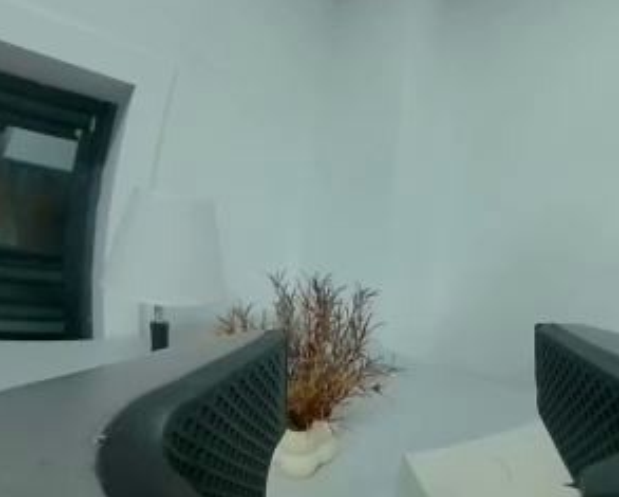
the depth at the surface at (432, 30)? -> 82 centimeters
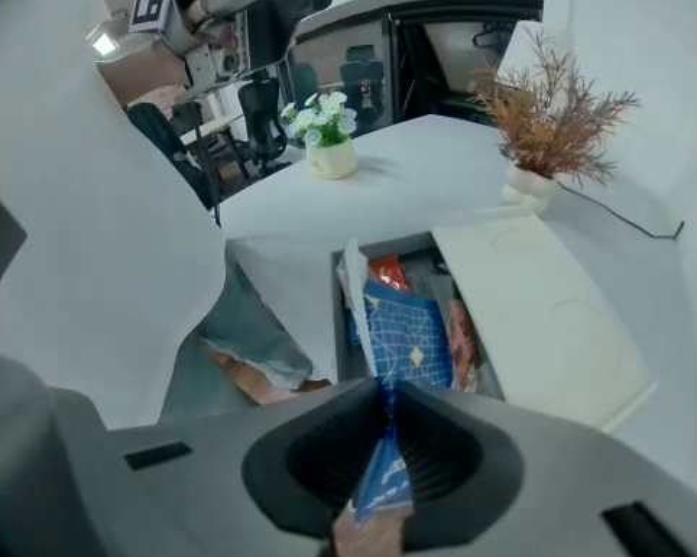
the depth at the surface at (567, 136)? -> 17 centimeters
